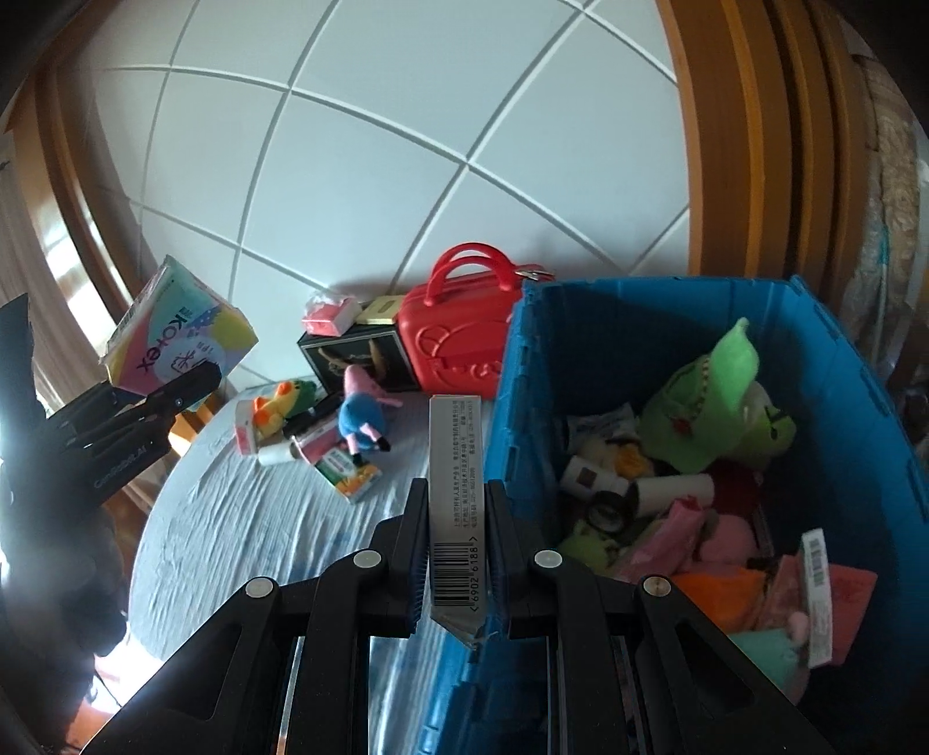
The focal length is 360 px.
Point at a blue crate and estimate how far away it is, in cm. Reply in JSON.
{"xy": [588, 347], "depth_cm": 49.7}
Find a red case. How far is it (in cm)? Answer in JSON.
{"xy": [453, 323], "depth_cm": 60.0}
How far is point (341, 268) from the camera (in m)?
0.72
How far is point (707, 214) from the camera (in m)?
0.51
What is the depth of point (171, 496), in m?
0.73
